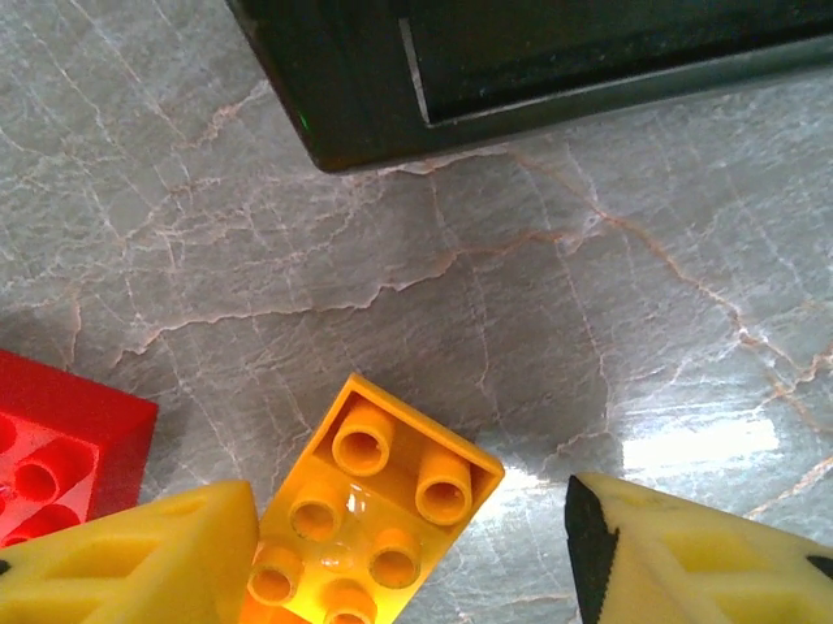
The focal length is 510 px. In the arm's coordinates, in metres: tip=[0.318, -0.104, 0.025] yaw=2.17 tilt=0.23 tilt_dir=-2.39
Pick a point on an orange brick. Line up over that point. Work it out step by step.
Orange brick: at (378, 520)
Where the gripper would land: (416, 502)
Error right in the image ≈ -0.007 m
Error up in the image ≈ -0.003 m
Image right, in the arm's axes = (cos(yaw), sin(yaw)) = (cos(2.17), sin(2.17)) = (-0.564, 0.826)
Image up, in the arm's axes = (-sin(yaw), cos(yaw)) = (-0.826, -0.564)
Move = error right * image right + error up * image up = -0.007 * (-0.564, 0.826) + (-0.003) * (-0.826, -0.564) = (0.006, -0.004) m
New position = tip + move = (0.318, -0.104) + (0.006, -0.004) = (0.324, -0.108) m
Length of the move = sqrt(0.006^2 + (-0.004)^2) = 0.007 m
Lined up before the move (within 0.02 m)? 0.007 < 0.02, so yes
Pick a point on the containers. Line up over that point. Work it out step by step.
Containers: at (391, 91)
Where the gripper would land: (416, 502)
Error right in the image ≈ -0.001 m
Error up in the image ≈ 0.066 m
Image right, in the arm's axes = (cos(yaw), sin(yaw)) = (cos(2.17), sin(2.17)) = (-0.564, 0.826)
Image up, in the arm's axes = (-sin(yaw), cos(yaw)) = (-0.826, -0.564)
Move = error right * image right + error up * image up = -0.001 * (-0.564, 0.826) + 0.066 * (-0.826, -0.564) = (-0.054, -0.038) m
New position = tip + move = (0.318, -0.104) + (-0.054, -0.038) = (0.264, -0.142) m
Length of the move = sqrt((-0.054)^2 + (-0.038)^2) = 0.066 m
Lined up before the move (within 0.02 m)? 0.066 >= 0.02, so no
